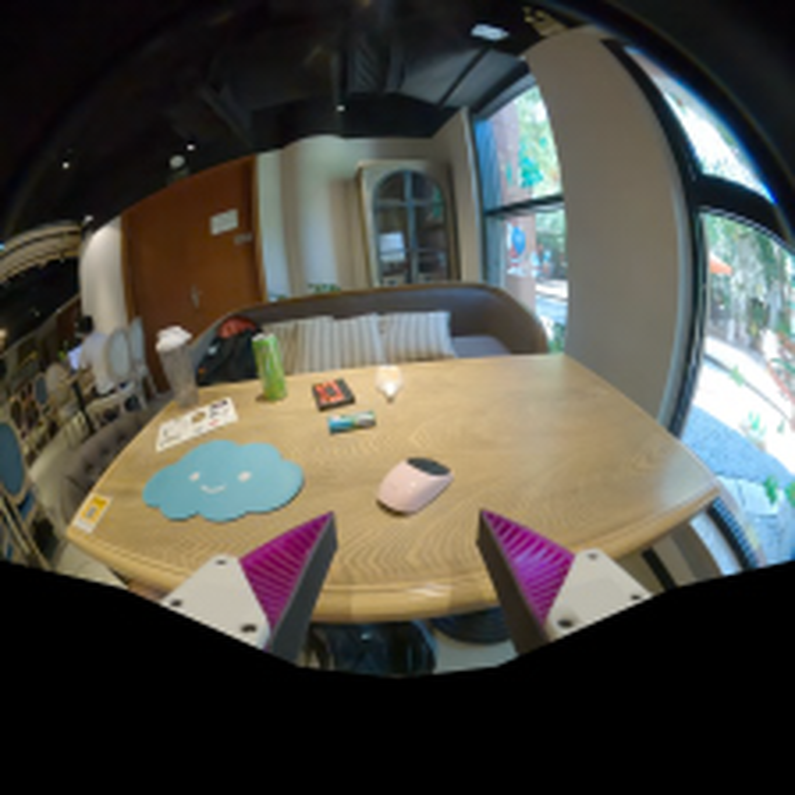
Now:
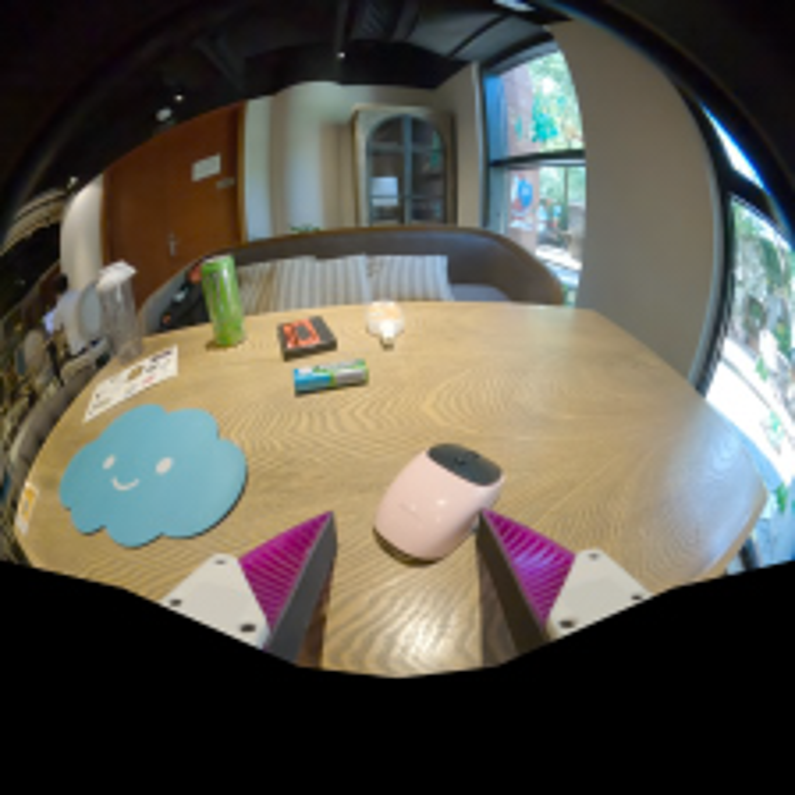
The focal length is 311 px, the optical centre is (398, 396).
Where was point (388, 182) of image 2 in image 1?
[395, 238]
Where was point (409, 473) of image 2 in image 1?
[394, 471]
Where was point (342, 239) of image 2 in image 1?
[355, 300]
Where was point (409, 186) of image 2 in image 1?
[414, 240]
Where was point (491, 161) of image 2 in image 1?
[486, 210]
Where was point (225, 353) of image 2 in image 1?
[274, 405]
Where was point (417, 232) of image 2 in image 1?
[420, 290]
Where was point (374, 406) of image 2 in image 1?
[379, 439]
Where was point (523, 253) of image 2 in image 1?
[515, 303]
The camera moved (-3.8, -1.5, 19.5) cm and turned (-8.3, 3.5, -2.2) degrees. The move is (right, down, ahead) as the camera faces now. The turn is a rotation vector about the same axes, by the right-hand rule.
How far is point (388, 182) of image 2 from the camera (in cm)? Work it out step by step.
Same point in image 1: (395, 238)
Lens distortion: too large to triangulate
Depth by eye ~ 208.5 cm
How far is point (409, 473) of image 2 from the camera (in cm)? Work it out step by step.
Same point in image 1: (394, 471)
Lens distortion: small
Without the rotation = (394, 471) rotated by (8.3, -3.5, 2.2) degrees = (373, 424)
Parallax in y = 424 - 473 = -49 px
Pixels from centre = 424 - 396 = 28 px
Depth = (focal length * move down - pixels from centre * move ahead) / parallax = (311 * (-1.5) - 28 * 19.5) / (-49) = (-466.5 - 546) / (-49) = -1012.5 / (-49) = 20.7 cm
